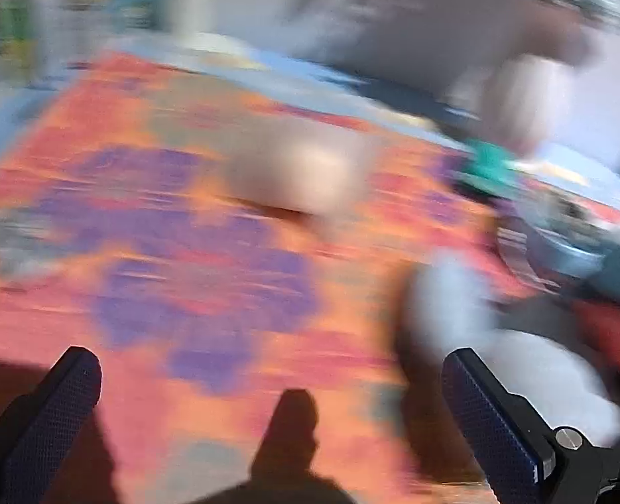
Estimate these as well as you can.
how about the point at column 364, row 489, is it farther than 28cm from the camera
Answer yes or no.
No
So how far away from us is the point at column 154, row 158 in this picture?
Around 26.1cm
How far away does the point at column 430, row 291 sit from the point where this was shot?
Around 19.0cm
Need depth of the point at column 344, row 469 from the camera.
Around 15.1cm
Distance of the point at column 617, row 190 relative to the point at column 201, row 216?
Around 50.0cm
